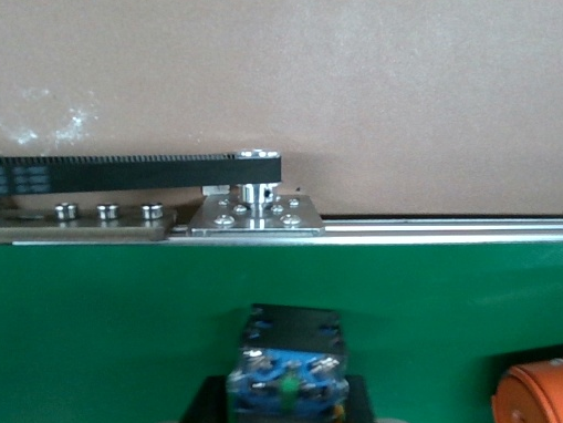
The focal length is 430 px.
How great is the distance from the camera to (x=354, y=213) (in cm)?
22.2

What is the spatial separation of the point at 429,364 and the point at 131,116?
171mm

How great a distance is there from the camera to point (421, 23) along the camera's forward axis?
20.3 cm

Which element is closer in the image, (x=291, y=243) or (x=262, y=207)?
(x=291, y=243)

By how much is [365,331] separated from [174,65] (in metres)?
0.144

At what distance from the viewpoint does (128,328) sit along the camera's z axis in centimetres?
15.6

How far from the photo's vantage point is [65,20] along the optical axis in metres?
0.195

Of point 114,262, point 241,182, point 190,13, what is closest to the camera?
point 114,262

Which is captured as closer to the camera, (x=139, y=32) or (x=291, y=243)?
(x=291, y=243)

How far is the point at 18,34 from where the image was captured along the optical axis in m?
0.195

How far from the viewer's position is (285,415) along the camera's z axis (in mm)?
129

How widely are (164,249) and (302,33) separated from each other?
4.68 inches

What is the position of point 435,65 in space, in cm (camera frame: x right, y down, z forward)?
(7.5, -7.1, 20.8)

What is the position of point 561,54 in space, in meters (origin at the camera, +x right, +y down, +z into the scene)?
(0.141, -0.079, 0.210)

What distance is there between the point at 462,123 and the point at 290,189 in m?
0.095

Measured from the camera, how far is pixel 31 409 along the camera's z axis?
162 millimetres

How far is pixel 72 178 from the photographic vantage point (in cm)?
15.4

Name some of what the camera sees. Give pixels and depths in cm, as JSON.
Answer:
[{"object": "button", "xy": [287, 383], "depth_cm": 12.9}]
